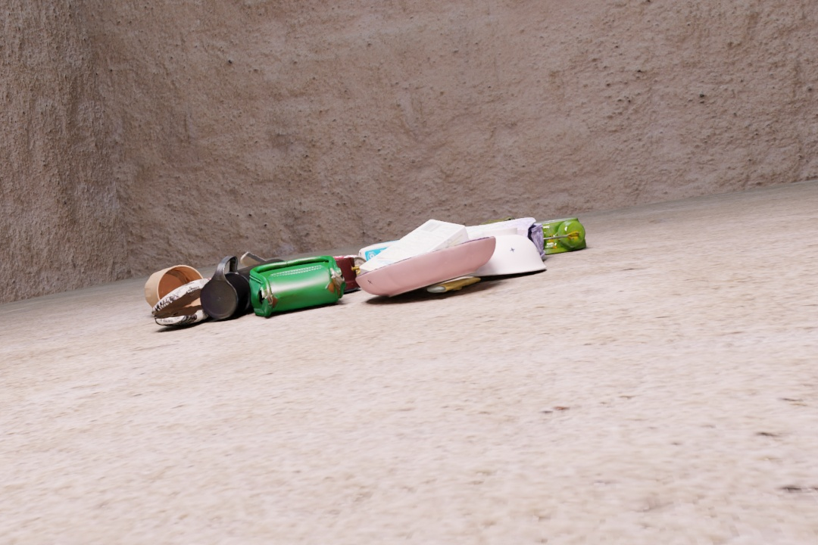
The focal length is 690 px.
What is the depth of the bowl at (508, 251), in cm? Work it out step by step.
Opposite edges: (472, 273), (546, 266)
Actual size across the line of sight ≈ 10.7 cm
Size in pixels = √((546 - 472)² + (273 - 266)²) = 74 px
Distance = focal length × actual size / size in pixels = 690 × 10.7 / 74 = 99.8 cm
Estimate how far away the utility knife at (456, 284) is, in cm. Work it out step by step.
Opposite edges: (427, 291), (480, 278)
Actual size across the line of sight ≈ 7.2 cm
Size in pixels = √((480 - 427)² + (291 - 278)²) = 55 px
Distance = focal length × actual size / size in pixels = 690 × 7.2 / 55 = 90.3 cm
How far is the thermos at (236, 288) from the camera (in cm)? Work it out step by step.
Opposite edges: (256, 255), (210, 318)
Actual size across the line of sight ≈ 12.2 cm
Size in pixels = √((256 - 210)² + (318 - 255)²) = 78 px
Distance = focal length × actual size / size in pixels = 690 × 12.2 / 78 = 107.9 cm
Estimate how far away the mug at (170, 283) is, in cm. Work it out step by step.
Opposite edges: (145, 300), (197, 270)
Actual size across the line of sight ≈ 10.4 cm
Size in pixels = √((197 - 145)² + (300 - 270)²) = 60 px
Distance = focal length × actual size / size in pixels = 690 × 10.4 / 60 = 119.6 cm
